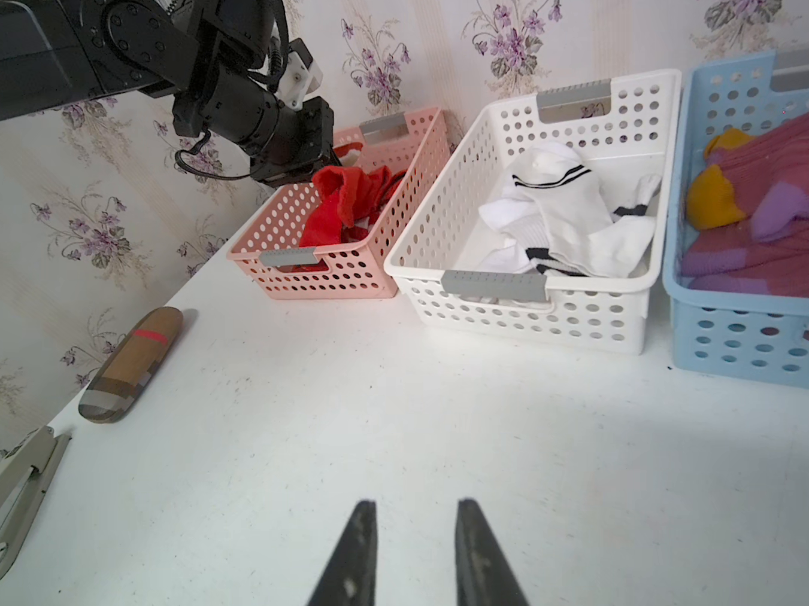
Q1. Does the case located at (132, 365) measure less than 0.026 metres in width?
A) No
B) Yes
A1. A

Q2. What 3D move in camera directions (left/right, up/down, forward/back) takes the white basket located at (534, 322) to the position of the case located at (132, 365)?
A) right 0.44 metres; down 0.06 metres; forward 0.18 metres
B) left 0.44 metres; down 0.06 metres; forward 0.18 metres
C) right 0.44 metres; up 0.06 metres; forward 0.18 metres
D) left 0.44 metres; up 0.06 metres; forward 0.18 metres
A2. B

Q3. Relative to the stapler, is the white socks on the left or the right in the image?
A) left
B) right
A3. B

Q4. is the case located at (132, 365) down or up from the white socks in the photo? select one
A) down
B) up
A4. A

Q5. Camera-relative depth: does the white socks move closer or farther to get to the case located at (132, 365)?
A) closer
B) farther
A5. B

